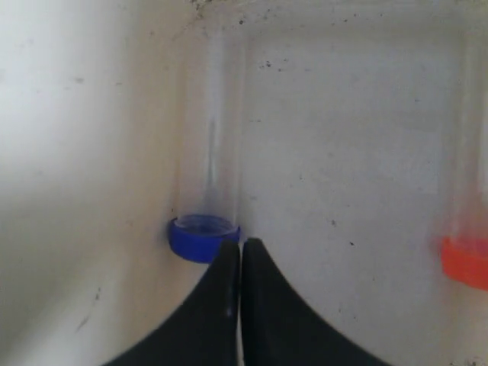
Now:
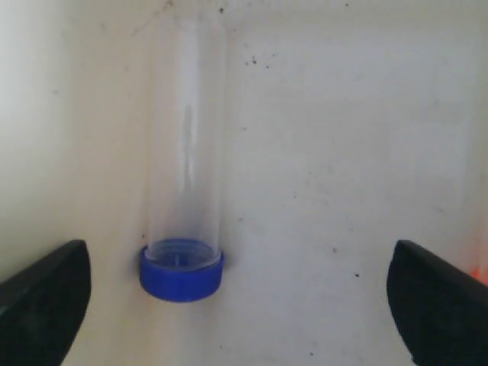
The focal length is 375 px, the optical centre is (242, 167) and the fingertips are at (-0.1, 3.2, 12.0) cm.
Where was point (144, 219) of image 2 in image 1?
[173, 197]
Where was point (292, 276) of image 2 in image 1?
[296, 243]
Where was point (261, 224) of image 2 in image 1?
[271, 201]
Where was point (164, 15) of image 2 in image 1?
[195, 24]
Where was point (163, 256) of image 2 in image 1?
[190, 226]
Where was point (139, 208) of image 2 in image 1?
[170, 187]
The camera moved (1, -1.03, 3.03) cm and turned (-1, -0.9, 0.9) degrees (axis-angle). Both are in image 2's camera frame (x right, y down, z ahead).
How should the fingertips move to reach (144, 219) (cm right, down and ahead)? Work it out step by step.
Same point in image 1: (173, 197)
Lens distortion: small
With the camera's turn undone = (173, 197) rotated by (1, 0.9, -0.9) degrees = (180, 191)
Shift in x = 180 - 144 = 36 px
Pixels from centre = 180 - 242 = -62 px
Depth = (focal length · move right - pixels from centre · move ahead) / shift = (375 · 1 - (-62) · 3.03) / 36 = (375 - (-187.86)) / 36 = 562.86 / 36 = 15.6 cm
Right of the camera = (x - centre x) · depth / focal length = (144 - 242) · 15.6 / 375 = -4.1 cm
Down from the camera = (y - centre y) · depth / focal length = (219 - 167) · 15.6 / 375 = 2.2 cm
Offset = (right, down, depth) - fingertips = (-4.1, 2.2, 15.6) - (-0.1, 3.2, 12.0) = (-4.0, -1.0, 3.6) cm
Between the fingers? no
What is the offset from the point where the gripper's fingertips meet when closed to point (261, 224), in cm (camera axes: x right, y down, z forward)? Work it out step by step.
Same point in image 1: (271, 201)
Lens distortion: small
With the camera's turn undone = (271, 201) rotated by (1, 0.9, -0.9) degrees = (277, 194)
Shift in y = 194 - 224 = -30 px
Pixels from centre = 194 - 167 = 27 px
Depth = (focal length · move down - pixels from centre · move ahead) / shift = (375 · (-1.03) - 27 · 3.03) / (-30) = (-386.25 - 81.81) / (-30) = -468.06 / (-30) = 15.6 cm
Right of the camera = (x - centre x) · depth / focal length = (261 - 242) · 15.6 / 375 = 0.8 cm
Down from the camera = (y - centre y) · depth / focal length = (224 - 167) · 15.6 / 375 = 2.4 cm
Offset = (right, down, depth) - fingertips = (0.8, 2.4, 15.6) - (-0.1, 3.2, 12.0) = (0.9, -0.8, 3.6) cm
Between the fingers? no
